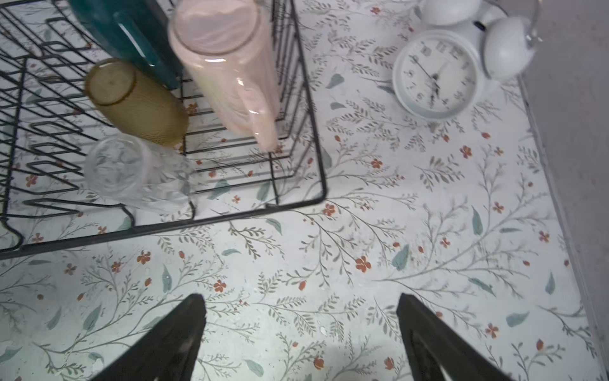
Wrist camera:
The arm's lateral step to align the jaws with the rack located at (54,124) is 36.8 centimetres left.
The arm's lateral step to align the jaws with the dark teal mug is 18.1 centimetres left.
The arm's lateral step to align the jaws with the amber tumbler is 16.8 centimetres left.
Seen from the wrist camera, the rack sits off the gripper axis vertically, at 2.4 centimetres up.
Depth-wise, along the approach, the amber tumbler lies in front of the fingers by 16.1 centimetres.
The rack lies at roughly 31.3 centimetres from the camera.
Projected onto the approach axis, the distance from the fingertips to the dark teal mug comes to 19.7 centimetres.
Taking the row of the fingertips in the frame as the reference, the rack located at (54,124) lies above it.
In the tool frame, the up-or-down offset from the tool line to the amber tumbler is 6.2 centimetres up.
